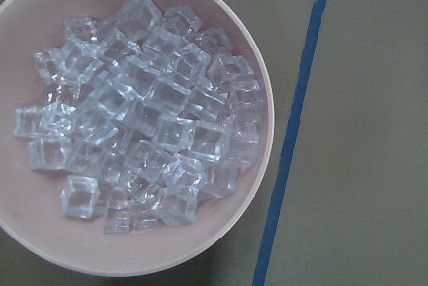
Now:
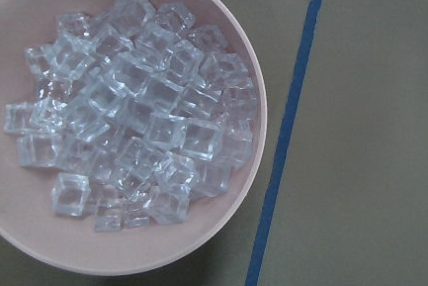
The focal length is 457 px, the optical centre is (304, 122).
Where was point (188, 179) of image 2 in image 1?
[196, 181]
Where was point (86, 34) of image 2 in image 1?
[94, 38]
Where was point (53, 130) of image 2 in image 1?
[63, 133]
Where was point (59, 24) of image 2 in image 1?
[67, 28]
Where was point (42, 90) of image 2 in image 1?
[50, 94]
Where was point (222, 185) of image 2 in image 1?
[230, 186]
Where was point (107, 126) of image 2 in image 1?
[115, 129]
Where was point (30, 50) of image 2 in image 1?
[38, 55]
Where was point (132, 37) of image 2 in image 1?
[140, 40]
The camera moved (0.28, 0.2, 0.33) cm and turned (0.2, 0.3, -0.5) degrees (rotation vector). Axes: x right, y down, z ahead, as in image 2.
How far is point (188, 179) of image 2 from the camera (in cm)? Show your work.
In image 1: (196, 181)
Lens distortion: small
With the camera's turn undone = (196, 181) rotated by (-0.2, -0.3, 0.5) degrees = (193, 182)
Disparity in x = 193 - 188 = 5 px, too small to triangulate
Depth by eye ≈ 33.1 cm
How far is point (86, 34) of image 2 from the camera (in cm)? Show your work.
In image 1: (94, 38)
Lens distortion: small
With the camera's turn undone = (94, 38) rotated by (-0.2, -0.3, 0.5) degrees = (92, 38)
Disparity in x = 92 - 86 = 6 px, too small to triangulate
Depth by eye ≈ 33.3 cm
